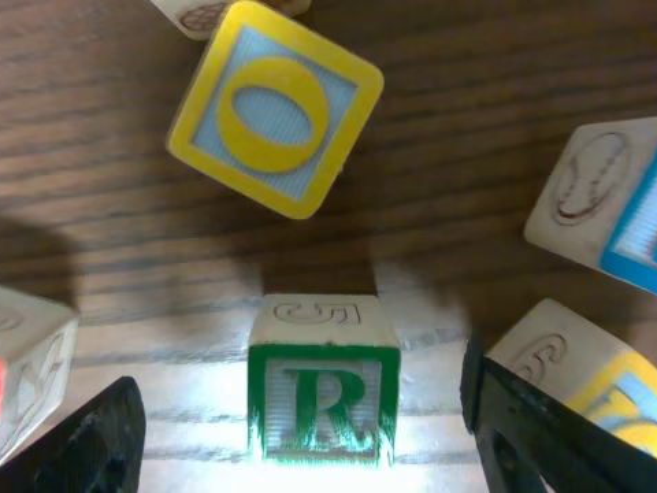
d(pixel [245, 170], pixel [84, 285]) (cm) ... 6.4
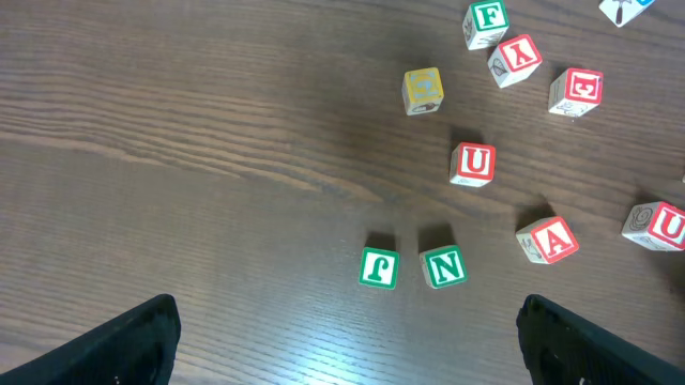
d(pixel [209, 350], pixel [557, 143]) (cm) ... 37.4
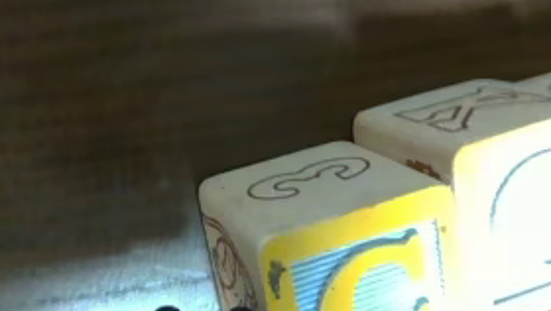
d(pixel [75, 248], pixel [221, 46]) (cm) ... 4.3
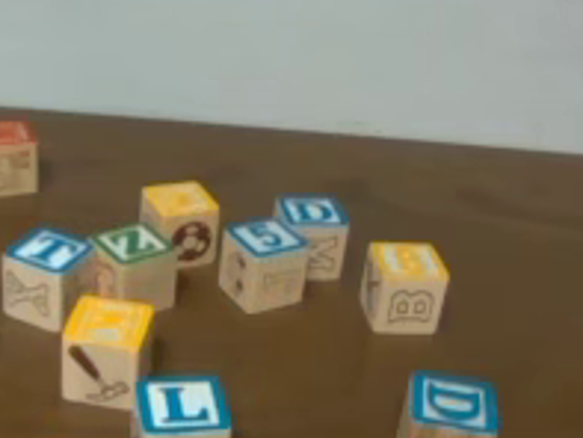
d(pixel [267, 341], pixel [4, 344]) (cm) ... 11.3
